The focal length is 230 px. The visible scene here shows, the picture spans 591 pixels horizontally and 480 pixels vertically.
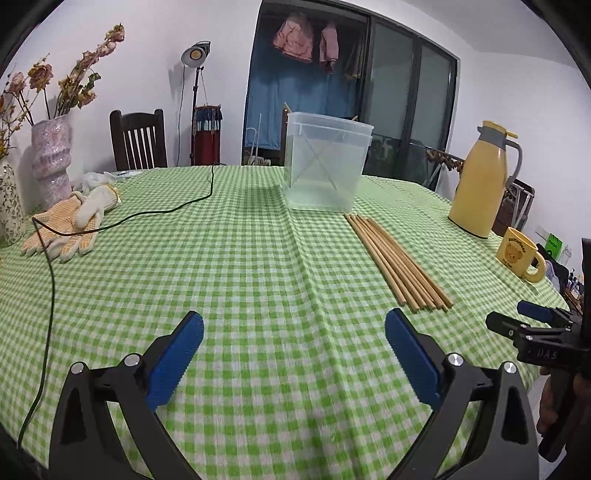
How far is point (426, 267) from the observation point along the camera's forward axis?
0.293 meters

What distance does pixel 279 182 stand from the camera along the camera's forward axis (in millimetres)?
546

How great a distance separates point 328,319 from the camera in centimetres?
19.8

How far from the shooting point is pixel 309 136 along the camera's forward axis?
0.342 meters

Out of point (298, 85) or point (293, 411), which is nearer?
point (293, 411)

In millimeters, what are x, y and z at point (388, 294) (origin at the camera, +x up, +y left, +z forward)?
(-51, -107, 236)

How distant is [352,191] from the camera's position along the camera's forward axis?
1.355ft

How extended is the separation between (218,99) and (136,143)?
1.108 meters

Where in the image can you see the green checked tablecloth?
(240, 266)

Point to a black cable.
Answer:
(53, 285)

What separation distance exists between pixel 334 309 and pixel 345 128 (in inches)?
11.58

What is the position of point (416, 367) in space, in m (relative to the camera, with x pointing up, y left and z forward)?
(-0.048, -0.050, 0.073)

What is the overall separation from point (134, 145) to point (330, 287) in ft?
2.971

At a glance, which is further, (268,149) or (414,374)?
(268,149)

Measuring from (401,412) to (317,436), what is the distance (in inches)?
2.56

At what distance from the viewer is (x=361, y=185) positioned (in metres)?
0.639

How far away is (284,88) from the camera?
254.1cm

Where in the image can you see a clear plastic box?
(327, 166)

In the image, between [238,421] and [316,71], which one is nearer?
[238,421]

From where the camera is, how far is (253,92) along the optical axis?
99.47 inches
